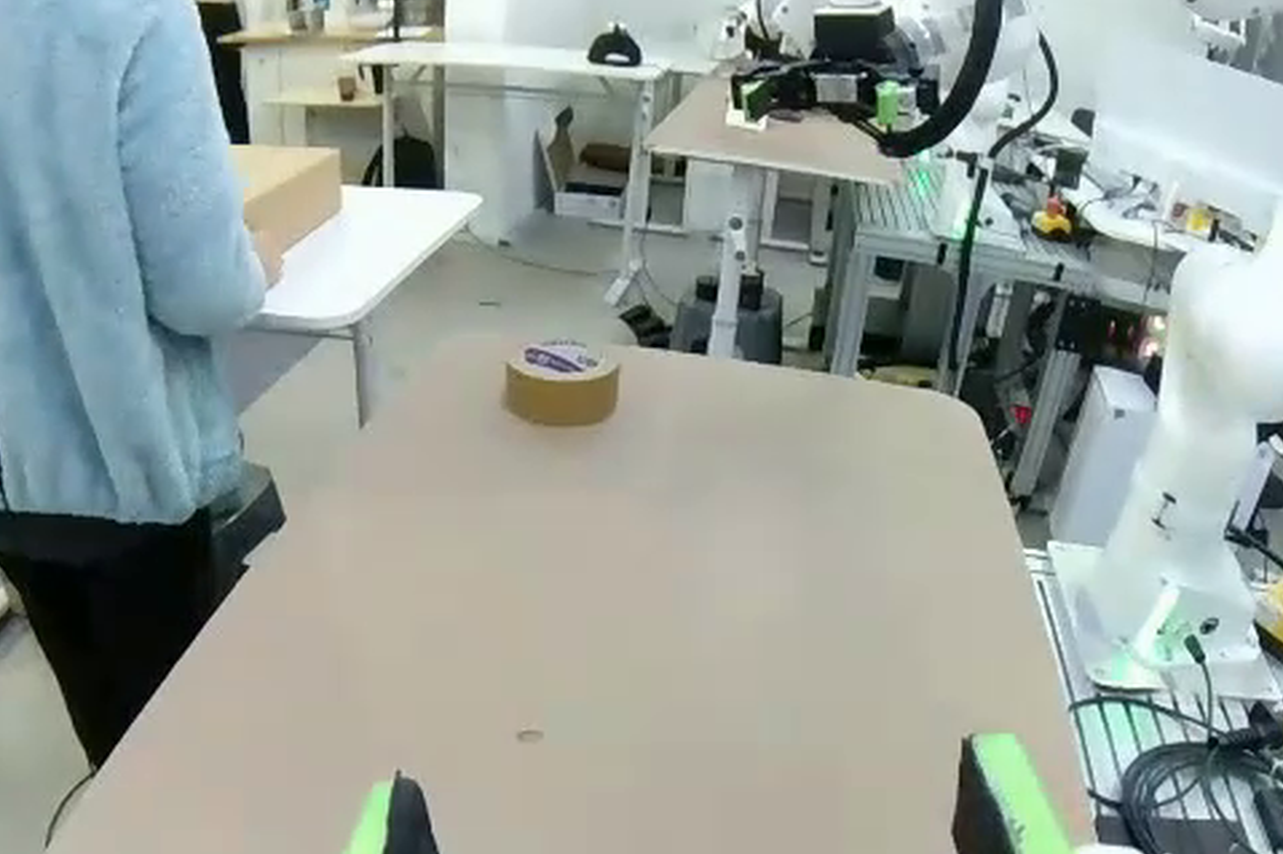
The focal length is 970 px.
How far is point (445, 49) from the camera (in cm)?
349.8
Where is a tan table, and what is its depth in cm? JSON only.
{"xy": [657, 651], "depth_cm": 64.6}
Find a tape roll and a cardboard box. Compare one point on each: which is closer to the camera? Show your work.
Tape roll: at (563, 381), depth ≈ 86.1 cm
Cardboard box: at (285, 191), depth ≈ 124.5 cm
Compare the depths: 86.1 < 124.5
Closer to the camera: tape roll
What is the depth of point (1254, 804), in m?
0.718
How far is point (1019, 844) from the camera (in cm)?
10.6
